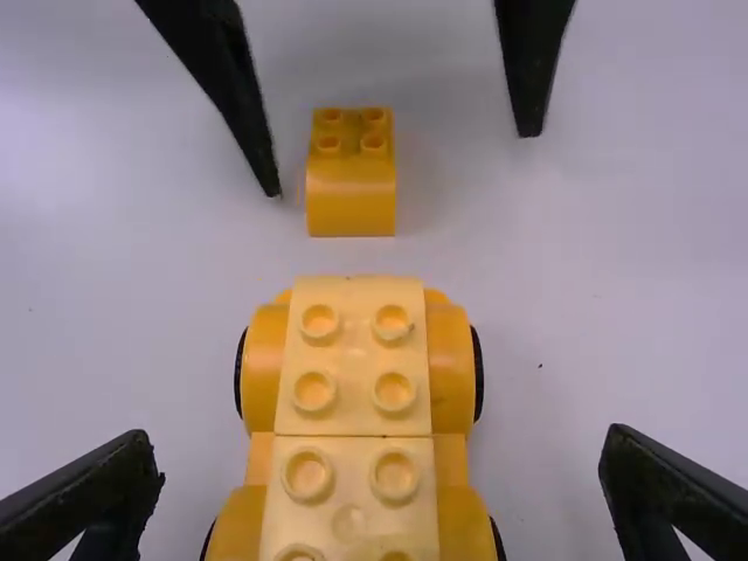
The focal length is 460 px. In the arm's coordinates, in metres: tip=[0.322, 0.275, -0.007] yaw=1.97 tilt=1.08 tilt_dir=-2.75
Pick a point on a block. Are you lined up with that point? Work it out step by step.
Block: pixel (352, 199)
Where the gripper would land, going straight down: (378, 453)
Gap right in the picture ≈ -0.009 m
Gap up in the picture ≈ 0.090 m
Picture right, in the arm's axes = (cos(yaw), sin(yaw)) = (cos(1.97), sin(1.97)) = (-0.389, 0.921)
Picture up, in the arm's axes = (-sin(yaw), cos(yaw)) = (-0.921, -0.389)
Move = gap right × picture right + gap up × picture up = -0.009 × (-0.389, 0.921) + 0.090 × (-0.921, -0.389) = (-0.079, -0.043) m
New position = tip + move = (0.322, 0.275) + (-0.079, -0.043) = (0.243, 0.232) m
Length of the move = √((-0.079)² + (-0.043)²) = 0.090 m
Lined up (within 0.02 m)? 0.090 ≥ 0.02, so no
